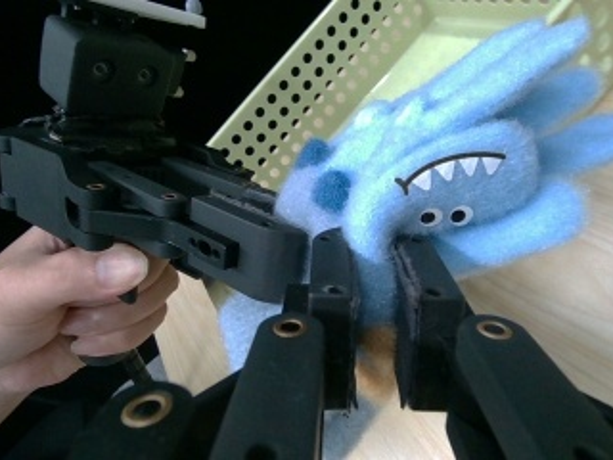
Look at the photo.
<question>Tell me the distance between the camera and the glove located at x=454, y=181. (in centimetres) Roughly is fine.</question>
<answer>I'd estimate 9 cm.</answer>
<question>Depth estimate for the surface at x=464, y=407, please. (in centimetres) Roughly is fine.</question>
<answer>Estimated at 6 cm.</answer>
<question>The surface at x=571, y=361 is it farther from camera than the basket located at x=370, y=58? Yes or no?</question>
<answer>No.</answer>
